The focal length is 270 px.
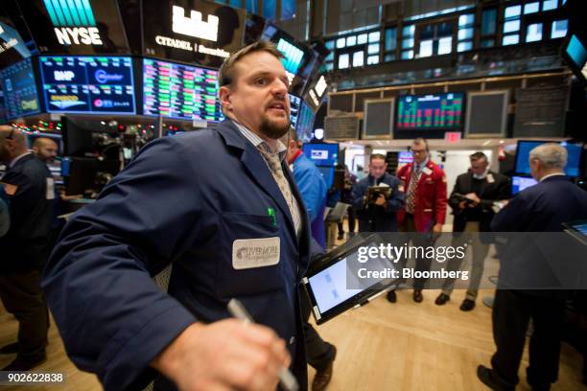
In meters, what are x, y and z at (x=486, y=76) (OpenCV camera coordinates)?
(5.72, -3.54, 7.92)

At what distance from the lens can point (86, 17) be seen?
3348mm

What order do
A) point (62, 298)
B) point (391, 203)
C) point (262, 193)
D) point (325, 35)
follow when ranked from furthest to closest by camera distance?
point (325, 35) → point (391, 203) → point (262, 193) → point (62, 298)

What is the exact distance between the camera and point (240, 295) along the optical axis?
755 mm

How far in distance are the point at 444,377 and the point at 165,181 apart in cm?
258

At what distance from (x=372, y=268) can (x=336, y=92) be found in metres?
10.0

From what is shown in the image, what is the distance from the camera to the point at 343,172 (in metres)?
5.51

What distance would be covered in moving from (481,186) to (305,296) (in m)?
3.56

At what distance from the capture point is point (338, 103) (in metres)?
10.2

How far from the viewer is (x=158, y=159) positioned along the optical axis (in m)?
0.67

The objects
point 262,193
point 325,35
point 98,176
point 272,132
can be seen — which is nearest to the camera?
point 262,193

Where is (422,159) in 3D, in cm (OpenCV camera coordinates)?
(166, -46, 345)

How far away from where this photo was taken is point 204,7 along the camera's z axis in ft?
11.8

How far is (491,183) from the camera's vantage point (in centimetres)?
362

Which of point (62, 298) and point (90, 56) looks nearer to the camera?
point (62, 298)

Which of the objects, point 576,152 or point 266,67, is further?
point 576,152

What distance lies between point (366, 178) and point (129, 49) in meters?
3.66

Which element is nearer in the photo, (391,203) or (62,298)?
(62,298)

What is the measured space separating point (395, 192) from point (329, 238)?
218cm

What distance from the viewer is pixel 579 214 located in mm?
1857

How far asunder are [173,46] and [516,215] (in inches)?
171

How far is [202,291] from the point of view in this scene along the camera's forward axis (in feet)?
2.41

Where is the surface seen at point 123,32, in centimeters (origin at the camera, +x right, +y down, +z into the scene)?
(-220, -212, 346)
